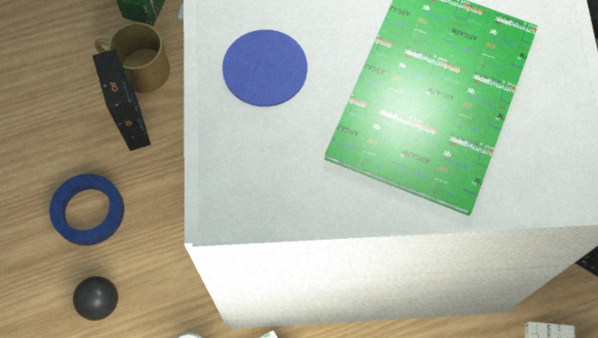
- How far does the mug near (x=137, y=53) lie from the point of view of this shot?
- 54.2 inches.
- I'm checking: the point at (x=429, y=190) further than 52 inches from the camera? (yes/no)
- No.
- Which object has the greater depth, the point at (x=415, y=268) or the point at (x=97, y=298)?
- The point at (x=97, y=298).
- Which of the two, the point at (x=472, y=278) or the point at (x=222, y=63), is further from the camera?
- The point at (x=472, y=278).
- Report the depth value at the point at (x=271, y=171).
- 30.8 inches.
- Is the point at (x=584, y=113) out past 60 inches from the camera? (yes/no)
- No.
